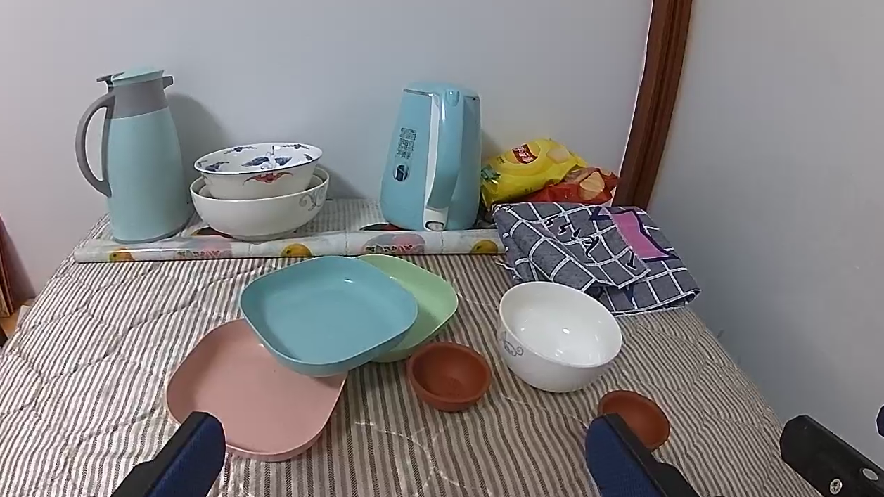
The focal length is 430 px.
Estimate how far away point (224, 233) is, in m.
0.524
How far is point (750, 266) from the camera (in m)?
0.515
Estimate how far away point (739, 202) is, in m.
0.527
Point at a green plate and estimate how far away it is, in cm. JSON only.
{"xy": [434, 294], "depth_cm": 46.6}
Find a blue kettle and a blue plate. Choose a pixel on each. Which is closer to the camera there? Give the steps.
Blue kettle: pixel (431, 177), depth: about 54.5 cm
Blue plate: pixel (329, 313), depth: about 40.0 cm
Depths: 40.0 < 54.5
Closer to the camera: blue plate
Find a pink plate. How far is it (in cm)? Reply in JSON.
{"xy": [271, 412], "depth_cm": 33.3}
